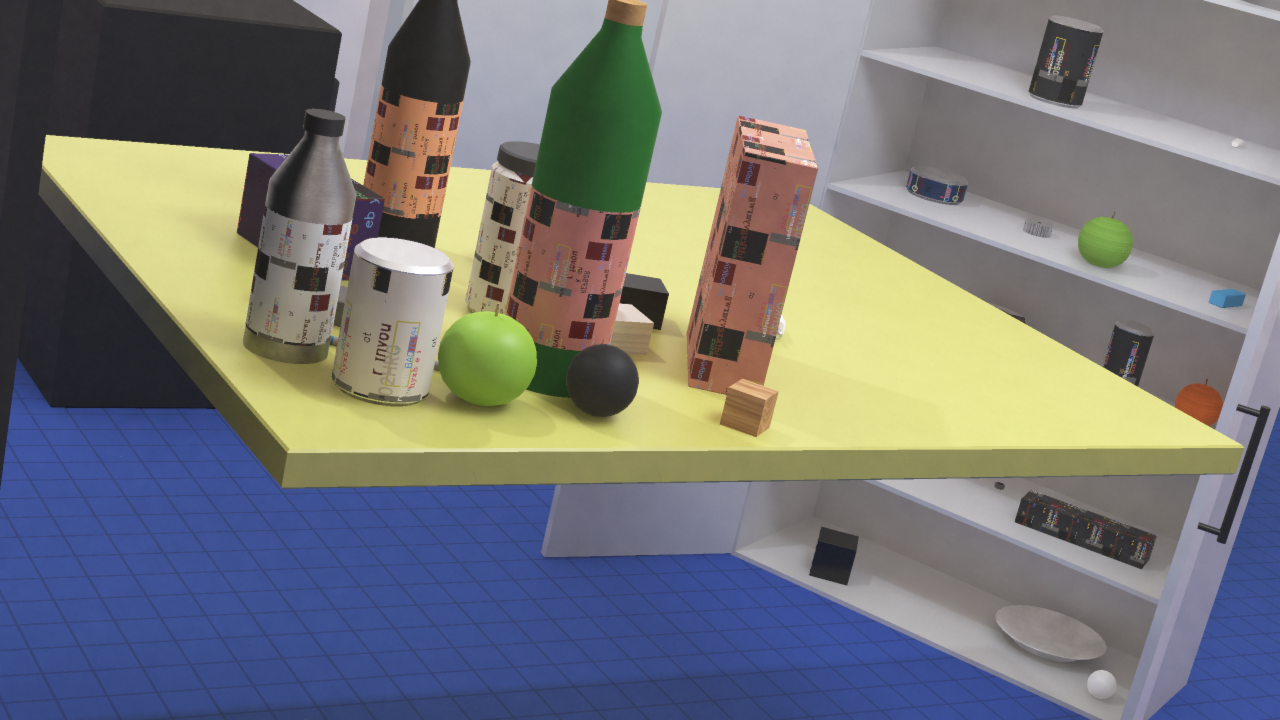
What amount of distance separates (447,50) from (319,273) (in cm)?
36.6

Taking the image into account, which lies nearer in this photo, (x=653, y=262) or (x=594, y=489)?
(x=653, y=262)

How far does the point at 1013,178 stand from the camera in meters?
2.968

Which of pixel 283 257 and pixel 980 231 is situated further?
pixel 980 231

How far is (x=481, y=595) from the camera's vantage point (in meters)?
2.712

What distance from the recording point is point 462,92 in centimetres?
183.9

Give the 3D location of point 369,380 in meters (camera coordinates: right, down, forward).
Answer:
(-0.199, 0.015, 1.485)

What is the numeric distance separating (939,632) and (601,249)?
1500mm

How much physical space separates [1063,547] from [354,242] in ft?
4.522

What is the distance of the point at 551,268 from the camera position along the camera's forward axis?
5.138 ft

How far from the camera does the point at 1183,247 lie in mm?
2848

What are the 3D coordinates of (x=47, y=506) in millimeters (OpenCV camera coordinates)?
(-788, 195, 2680)

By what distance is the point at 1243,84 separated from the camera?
2769 millimetres

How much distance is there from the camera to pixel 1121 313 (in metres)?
2.911

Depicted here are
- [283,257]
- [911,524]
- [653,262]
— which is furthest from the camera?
[911,524]

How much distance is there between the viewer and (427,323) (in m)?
1.483

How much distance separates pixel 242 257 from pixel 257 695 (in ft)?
2.462

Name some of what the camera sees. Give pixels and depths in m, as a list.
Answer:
- box (750, 254): 1.655 m
- cube (749, 407): 1.606 m
